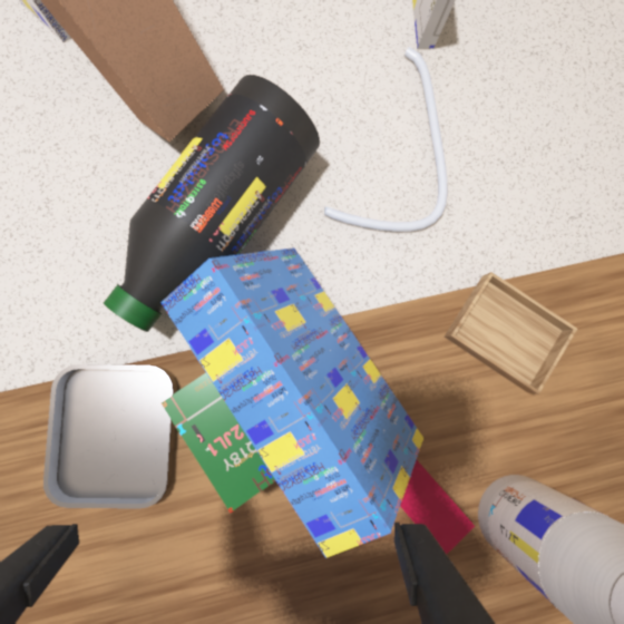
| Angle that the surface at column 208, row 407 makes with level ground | 0° |
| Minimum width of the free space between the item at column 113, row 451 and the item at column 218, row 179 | 0.9 inches |
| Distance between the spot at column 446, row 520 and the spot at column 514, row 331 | 5.0 inches |
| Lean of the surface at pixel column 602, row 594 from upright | 28° |
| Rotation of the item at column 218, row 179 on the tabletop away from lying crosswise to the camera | 55° |
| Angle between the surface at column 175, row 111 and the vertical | 30° |
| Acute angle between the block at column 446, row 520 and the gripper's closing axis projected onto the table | 49° |
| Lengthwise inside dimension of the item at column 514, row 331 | 2.4 inches |
